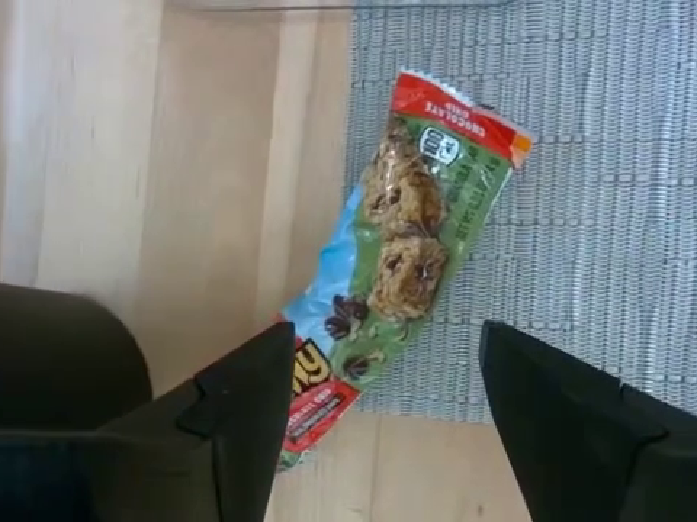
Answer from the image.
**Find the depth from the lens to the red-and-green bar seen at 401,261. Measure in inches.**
I'd estimate 5.1 in.

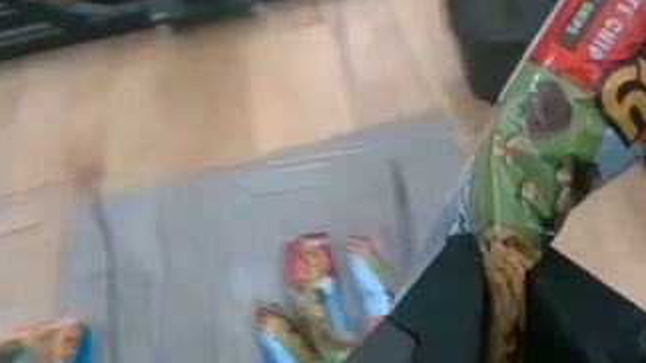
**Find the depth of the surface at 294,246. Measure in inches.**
I'd estimate 21.7 in.

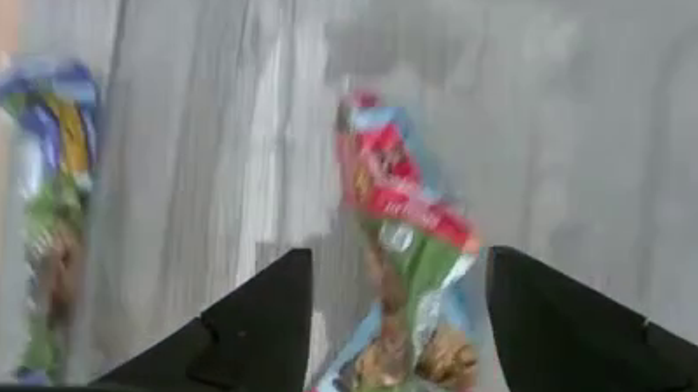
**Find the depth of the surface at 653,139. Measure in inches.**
I'd estimate 9.4 in.

